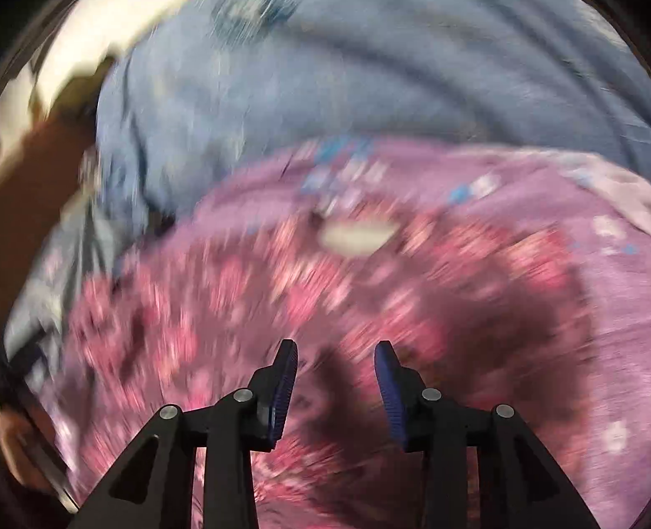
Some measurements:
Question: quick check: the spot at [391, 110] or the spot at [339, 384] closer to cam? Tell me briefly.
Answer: Should be the spot at [339, 384].

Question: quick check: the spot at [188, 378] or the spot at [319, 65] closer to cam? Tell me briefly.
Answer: Should be the spot at [188, 378].

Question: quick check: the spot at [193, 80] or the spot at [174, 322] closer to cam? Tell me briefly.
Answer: Should be the spot at [174, 322].

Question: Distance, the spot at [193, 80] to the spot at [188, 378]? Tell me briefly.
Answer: Roughly 0.373 metres.

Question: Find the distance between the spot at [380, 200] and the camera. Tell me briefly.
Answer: Maybe 0.230 metres.

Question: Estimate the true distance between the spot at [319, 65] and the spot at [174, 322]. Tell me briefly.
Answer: About 0.306 metres, straight-line.

